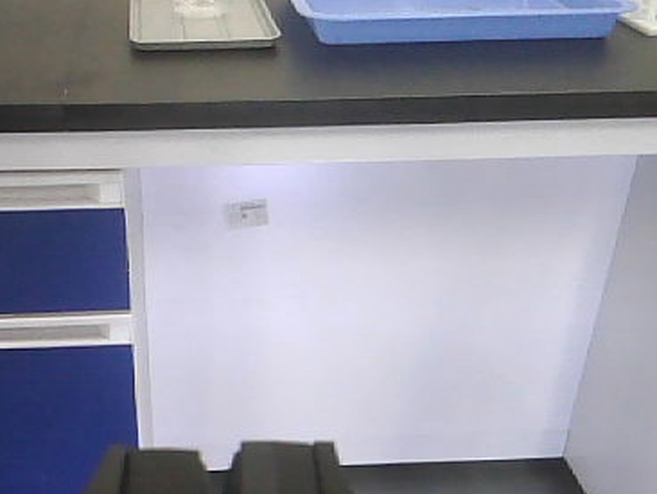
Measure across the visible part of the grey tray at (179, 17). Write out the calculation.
Actual size ≈ 14.5 cm
Endpoints: (129, 18), (269, 16)
Size in pixels = √((269 - 129)² + (18 - 16)²) = 140 px
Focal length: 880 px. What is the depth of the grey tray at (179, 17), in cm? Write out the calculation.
Distance from the camera = focal length · actual size / size in pixels = 880 · 14.5 / 140 = 91.1 cm
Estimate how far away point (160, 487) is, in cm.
10.5
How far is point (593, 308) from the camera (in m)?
1.244
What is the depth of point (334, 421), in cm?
131.9
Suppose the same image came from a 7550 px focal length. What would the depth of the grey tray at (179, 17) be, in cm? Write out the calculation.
Distance from the camera = focal length · actual size / size in pixels = 7550 · 14.5 / 140 = 782.0 cm
